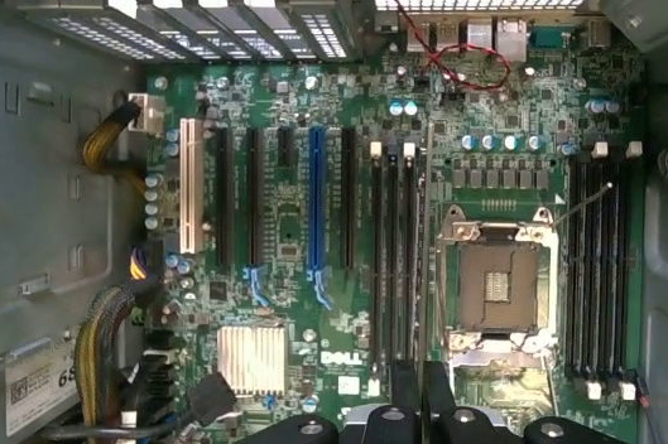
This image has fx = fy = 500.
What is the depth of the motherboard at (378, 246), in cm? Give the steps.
True span ≈ 30.6 cm
Edge pixels: (166, 258), (641, 232)
Span in pixels = √((641 − 166)² + (258 − 232)²) = 476 px
Depth = focal length × true span / span in pixels = 500 × 30.6 / 476 = 32.1 cm
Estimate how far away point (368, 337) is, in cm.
32.5
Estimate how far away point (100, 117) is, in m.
0.29
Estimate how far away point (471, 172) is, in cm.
31.4
